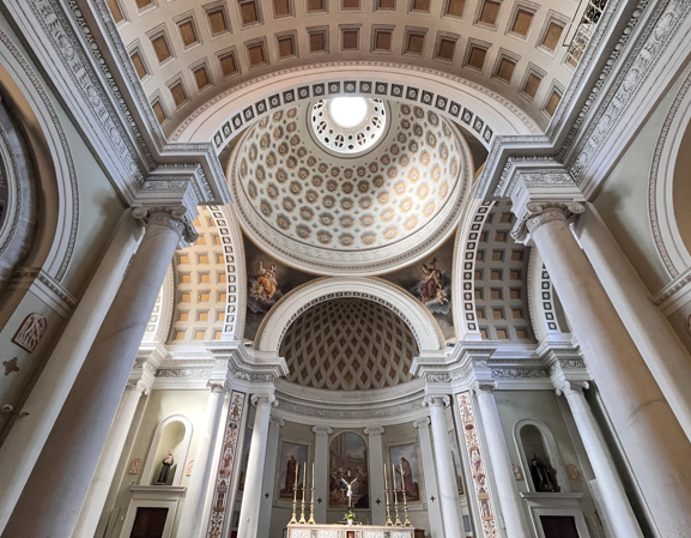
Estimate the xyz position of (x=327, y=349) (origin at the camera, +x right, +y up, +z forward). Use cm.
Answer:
(-88, -398, 1930)

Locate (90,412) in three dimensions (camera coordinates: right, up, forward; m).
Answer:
(-3.29, -1.86, 5.04)

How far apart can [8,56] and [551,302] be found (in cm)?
1564

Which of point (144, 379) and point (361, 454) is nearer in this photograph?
point (144, 379)

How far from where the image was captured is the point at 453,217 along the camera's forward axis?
15359 millimetres

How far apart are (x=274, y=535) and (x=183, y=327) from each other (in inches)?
345

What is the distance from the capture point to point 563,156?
795cm

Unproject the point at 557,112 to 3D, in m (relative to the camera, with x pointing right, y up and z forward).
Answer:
(4.11, 3.02, 7.76)

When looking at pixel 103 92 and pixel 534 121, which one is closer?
pixel 103 92

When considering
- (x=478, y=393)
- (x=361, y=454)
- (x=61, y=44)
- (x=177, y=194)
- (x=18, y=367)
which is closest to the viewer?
(x=18, y=367)

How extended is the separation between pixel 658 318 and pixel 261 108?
9.07 meters

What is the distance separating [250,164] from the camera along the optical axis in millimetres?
15833

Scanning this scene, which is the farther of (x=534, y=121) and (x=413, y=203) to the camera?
(x=413, y=203)

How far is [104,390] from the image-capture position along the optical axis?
528cm

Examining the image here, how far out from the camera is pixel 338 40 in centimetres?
1026

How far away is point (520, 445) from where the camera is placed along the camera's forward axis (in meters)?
12.6

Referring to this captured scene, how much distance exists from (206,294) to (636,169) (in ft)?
44.8

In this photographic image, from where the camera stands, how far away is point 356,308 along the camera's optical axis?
19357 millimetres

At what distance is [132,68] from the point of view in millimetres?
7059

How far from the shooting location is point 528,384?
45.0 feet

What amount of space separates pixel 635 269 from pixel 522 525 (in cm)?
842

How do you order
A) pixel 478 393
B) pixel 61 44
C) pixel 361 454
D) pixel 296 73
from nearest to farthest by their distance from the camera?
pixel 61 44 → pixel 296 73 → pixel 478 393 → pixel 361 454

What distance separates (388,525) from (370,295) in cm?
859
